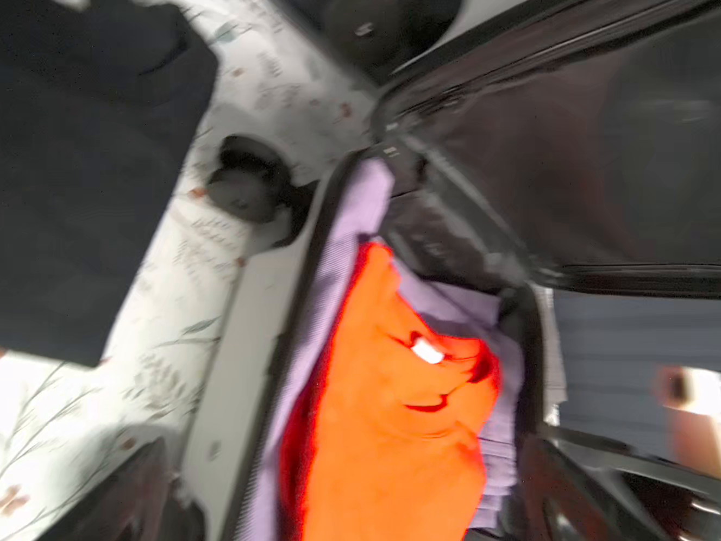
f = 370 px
Relative to the gripper's fingertips, the black garment near (12, 114) is positioned 7 in to the left, 2 in up and 6 in forward.
With the gripper as reference, the luggage near (620, 144) sits to the right.
To line up on the luggage near (620, 144), the camera view shows the gripper should go up.
Moving straight along its axis, the tool tip reaches the level of the luggage near (620, 144) after 7 in.
